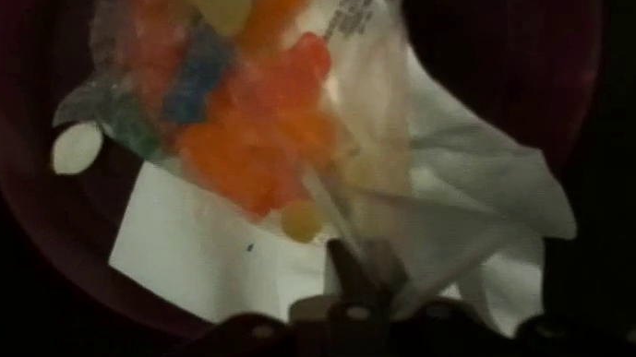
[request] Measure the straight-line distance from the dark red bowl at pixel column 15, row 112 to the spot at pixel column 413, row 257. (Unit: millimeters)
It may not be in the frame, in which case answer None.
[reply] 124 mm.
